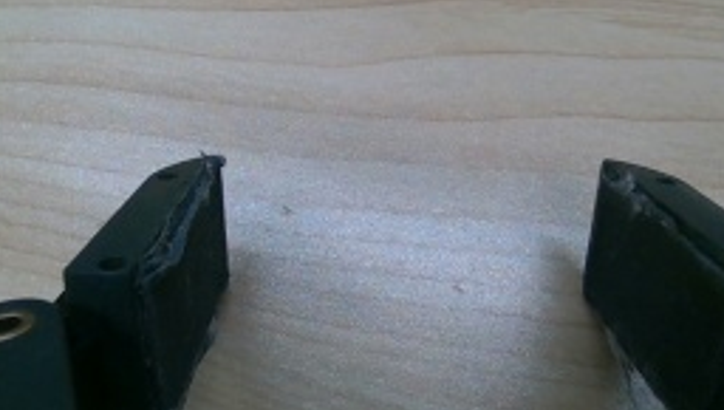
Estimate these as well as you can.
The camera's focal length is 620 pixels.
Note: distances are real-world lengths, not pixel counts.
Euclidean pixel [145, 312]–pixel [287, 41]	80 mm
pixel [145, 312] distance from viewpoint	64 mm
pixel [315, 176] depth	115 mm
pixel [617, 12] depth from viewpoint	134 mm
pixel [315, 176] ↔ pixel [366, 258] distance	19 mm
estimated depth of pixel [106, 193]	113 mm
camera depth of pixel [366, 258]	108 mm
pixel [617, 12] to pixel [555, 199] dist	51 mm
